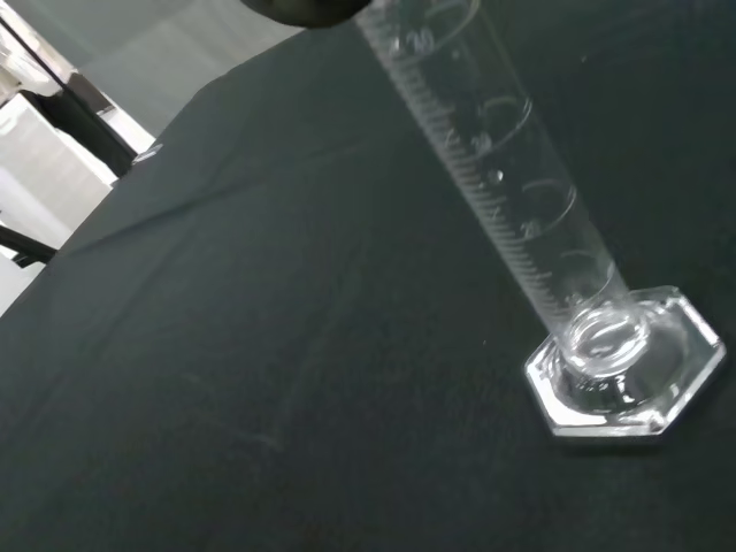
Question: How far is the spot at pixel [370, 68] from the spot at pixel [500, 457]?
A: 44.8 centimetres B: 68.4 centimetres
Answer: A

Question: How far is the spot at pixel [338, 303] from the spot at pixel [461, 355]?
A: 6.8 centimetres B: 9.9 centimetres C: 14.5 centimetres
Answer: B

Question: How far is the spot at pixel [457, 315] from the spot at pixel [117, 329]?
A: 44.7 centimetres B: 30.1 centimetres
Answer: B

Question: How far back from the lens is the spot at pixel [370, 68]?
A: 89.2 centimetres B: 41.9 centimetres C: 61.2 centimetres D: 28.7 centimetres
Answer: C

Question: is the camera less than 30 centimetres away from the spot at pixel [500, 457]
A: No B: Yes
Answer: B

